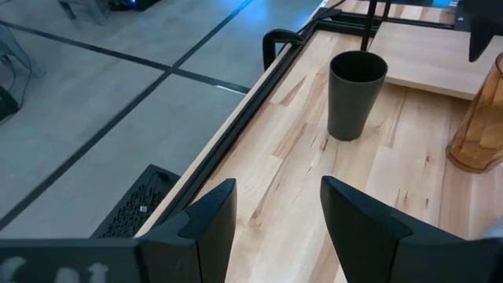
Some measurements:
On the wrist cam picture, the black cup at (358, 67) is away from where the fingers aim, vertically, by 1.3 inches up.
The forward distance from the fingertips along the gripper's axis to the black cup is 12.3 inches.
The TCP must translate sideways to align with the black cup, by 5.9 inches right.
